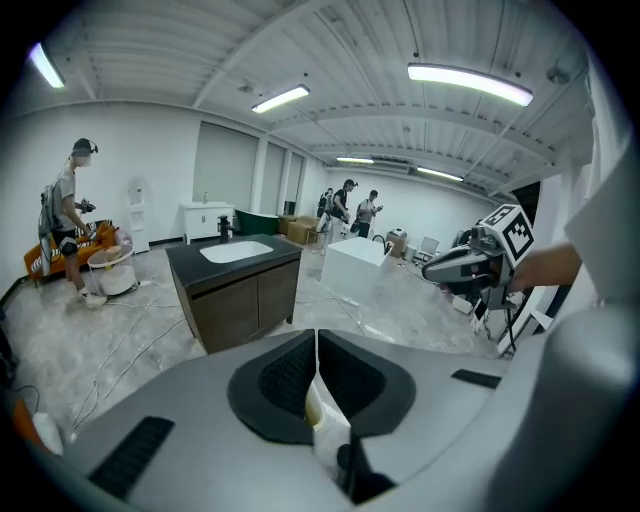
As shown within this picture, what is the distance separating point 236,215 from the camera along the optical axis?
10.526 feet

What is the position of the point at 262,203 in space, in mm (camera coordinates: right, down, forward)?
(-1576, -1544, 4019)

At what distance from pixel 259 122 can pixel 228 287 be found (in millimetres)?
4032

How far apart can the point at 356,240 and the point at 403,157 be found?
268.0cm

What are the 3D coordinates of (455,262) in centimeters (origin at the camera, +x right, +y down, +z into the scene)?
(22.1, 0.8, 19.3)

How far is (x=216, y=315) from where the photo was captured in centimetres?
63.8

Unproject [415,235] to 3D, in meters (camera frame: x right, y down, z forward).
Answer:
(3.169, -0.721, 4.383)

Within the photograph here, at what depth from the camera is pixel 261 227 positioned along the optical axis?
342.6cm

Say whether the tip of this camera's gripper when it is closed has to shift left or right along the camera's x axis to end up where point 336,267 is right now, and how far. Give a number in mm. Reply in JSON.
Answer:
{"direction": "right", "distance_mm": 236}

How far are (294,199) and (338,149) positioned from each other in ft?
7.112

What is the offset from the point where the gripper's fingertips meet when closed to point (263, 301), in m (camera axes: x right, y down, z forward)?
(-0.356, 0.228, 0.806)

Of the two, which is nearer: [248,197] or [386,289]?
[386,289]

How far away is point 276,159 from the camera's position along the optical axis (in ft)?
12.584

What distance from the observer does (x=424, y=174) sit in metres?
3.676

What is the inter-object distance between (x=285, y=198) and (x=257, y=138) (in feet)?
6.385

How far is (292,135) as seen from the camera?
11.639 feet

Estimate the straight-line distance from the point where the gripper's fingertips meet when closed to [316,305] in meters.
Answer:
1.654

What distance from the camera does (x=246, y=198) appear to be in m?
3.581

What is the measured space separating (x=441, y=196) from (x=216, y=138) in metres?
6.175

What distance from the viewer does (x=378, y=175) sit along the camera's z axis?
4568 mm

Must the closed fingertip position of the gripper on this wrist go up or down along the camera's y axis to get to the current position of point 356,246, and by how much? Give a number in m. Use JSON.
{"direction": "up", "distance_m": 0.222}

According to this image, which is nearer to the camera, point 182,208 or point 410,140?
point 182,208

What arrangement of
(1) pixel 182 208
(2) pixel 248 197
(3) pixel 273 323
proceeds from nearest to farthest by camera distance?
(3) pixel 273 323 → (1) pixel 182 208 → (2) pixel 248 197

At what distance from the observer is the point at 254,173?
347.2 cm

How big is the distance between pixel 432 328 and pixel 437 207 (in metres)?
4.062

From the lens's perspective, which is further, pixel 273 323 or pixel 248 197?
pixel 248 197

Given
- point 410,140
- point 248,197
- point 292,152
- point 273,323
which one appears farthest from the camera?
point 292,152
